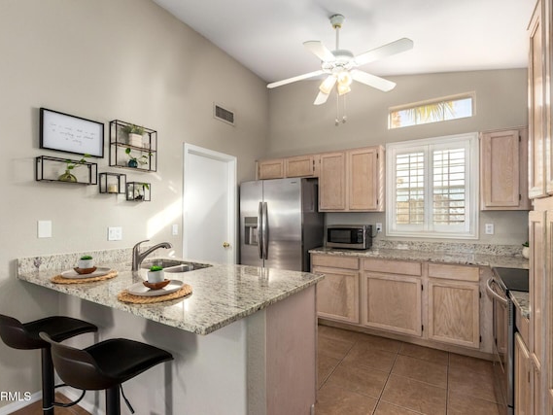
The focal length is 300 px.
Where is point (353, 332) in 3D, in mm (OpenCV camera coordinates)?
(910, 1486, 3509)

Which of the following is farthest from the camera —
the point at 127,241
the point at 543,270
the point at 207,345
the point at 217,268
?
the point at 127,241

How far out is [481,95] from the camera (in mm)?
3379

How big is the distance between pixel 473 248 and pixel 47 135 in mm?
4232

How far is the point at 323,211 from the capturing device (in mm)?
4000

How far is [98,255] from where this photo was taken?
2.52 metres

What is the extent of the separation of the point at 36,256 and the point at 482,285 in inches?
150

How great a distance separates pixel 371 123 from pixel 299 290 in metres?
3.11

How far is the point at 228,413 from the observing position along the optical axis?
54.6 inches

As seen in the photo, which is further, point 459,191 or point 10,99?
point 459,191

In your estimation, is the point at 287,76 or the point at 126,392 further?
the point at 287,76

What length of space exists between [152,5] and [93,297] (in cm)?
298

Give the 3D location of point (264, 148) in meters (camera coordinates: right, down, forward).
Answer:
(-0.19, -0.98, 4.87)

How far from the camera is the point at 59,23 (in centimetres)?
231

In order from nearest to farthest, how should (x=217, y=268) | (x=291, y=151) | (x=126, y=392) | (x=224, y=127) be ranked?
1. (x=126, y=392)
2. (x=217, y=268)
3. (x=224, y=127)
4. (x=291, y=151)

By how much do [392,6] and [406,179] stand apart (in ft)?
6.39

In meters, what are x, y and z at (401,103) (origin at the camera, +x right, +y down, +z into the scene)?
(1.62, -1.35, 3.84)

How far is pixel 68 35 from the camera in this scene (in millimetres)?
2356

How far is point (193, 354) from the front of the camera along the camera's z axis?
149 centimetres

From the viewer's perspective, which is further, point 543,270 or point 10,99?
point 10,99

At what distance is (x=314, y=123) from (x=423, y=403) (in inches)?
142

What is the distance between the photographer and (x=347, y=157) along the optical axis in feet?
12.5

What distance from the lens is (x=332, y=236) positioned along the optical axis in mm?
3831
